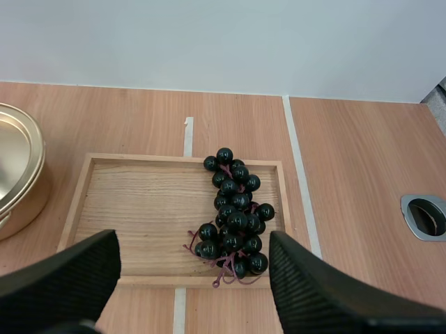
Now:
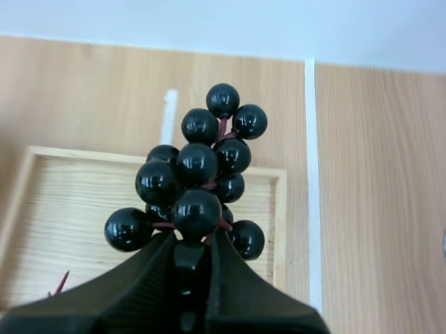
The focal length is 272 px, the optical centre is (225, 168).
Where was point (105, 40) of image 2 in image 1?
[137, 86]
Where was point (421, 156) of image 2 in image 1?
[373, 152]
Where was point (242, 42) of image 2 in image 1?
[238, 84]
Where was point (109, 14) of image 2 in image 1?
[145, 66]
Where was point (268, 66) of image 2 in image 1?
[257, 100]
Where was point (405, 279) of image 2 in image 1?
[379, 235]
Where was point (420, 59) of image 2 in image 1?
[359, 92]
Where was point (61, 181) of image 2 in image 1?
[110, 179]
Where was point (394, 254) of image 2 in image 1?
[368, 218]
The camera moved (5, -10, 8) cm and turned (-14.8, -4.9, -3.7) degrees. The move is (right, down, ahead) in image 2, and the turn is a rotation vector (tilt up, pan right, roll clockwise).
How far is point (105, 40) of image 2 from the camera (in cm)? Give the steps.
Match in image 1: (137, 86)
Lens distortion: small
Corrected for the turn = (137, 86) rotated by (14.8, 4.9, 3.7) degrees = (161, -2)
Shift in x = 161 - 105 = 56 px
Pixels from centre = 161 - 225 = -64 px
Depth = (focal length * move right - pixels from centre * move ahead) / shift = (272 * 5 - (-64) * 8) / 56 = (1360 - (-512)) / 56 = 1872 / 56 = 33.4 cm
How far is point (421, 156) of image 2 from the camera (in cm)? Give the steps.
Match in image 1: (373, 152)
Lens distortion: small
Corrected for the turn = (373, 152) rotated by (14.8, 4.9, 3.7) degrees = (416, 88)
Shift in y = 88 - 156 = -68 px
Pixels from centre = 88 - 168 = -80 px
Depth = (focal length * move down - pixels from centre * move ahead) / shift = (272 * (-10) - (-80) * 8) / (-68) = (-2720 - (-640)) / (-68) = -2080 / (-68) = 30.6 cm
